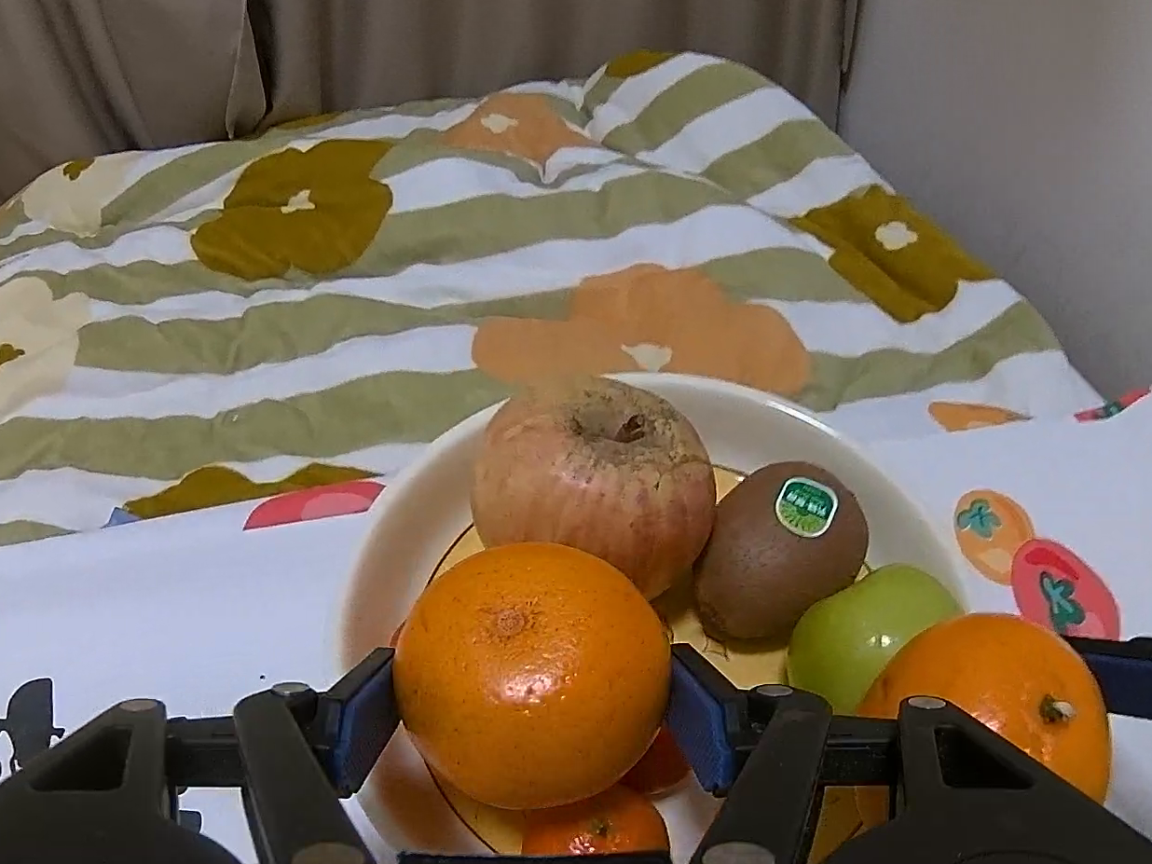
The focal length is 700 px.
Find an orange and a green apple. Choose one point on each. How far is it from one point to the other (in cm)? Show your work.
Orange: at (530, 657), depth: about 12.6 cm
Green apple: at (857, 628), depth: about 16.4 cm
Offset across the image: about 8.4 cm
Depth offset = 16.4 - 12.6 = 3.8 cm
Straight-line distance = sqrt(offset across the image^2 + depth offset^2) = sqrt(8.4^2 + 3.8^2) = 9.2 cm
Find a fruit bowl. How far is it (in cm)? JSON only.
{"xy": [421, 531], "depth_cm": 22.3}
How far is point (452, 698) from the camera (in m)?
0.13
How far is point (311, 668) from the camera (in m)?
0.22
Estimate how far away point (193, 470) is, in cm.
54.0
